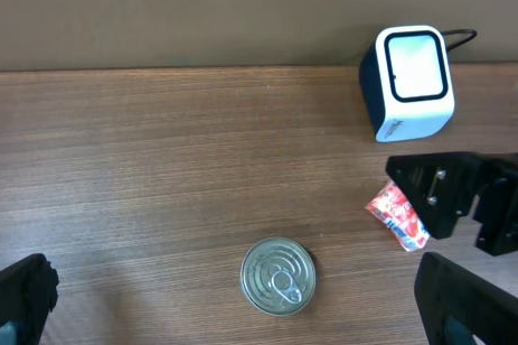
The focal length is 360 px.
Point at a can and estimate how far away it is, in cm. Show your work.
Position in the image: (278, 279)
Endpoints: (278, 238), (278, 315)
Apparent span = 315 - 238 = 77 px
Real span ≈ 7.3 cm
Distance from the camera = focal length * real span / apparent span = 360 * 7.3 / 77 = 34.1 cm
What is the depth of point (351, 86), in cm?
49.8
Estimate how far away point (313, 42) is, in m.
0.486
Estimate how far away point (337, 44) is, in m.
0.492
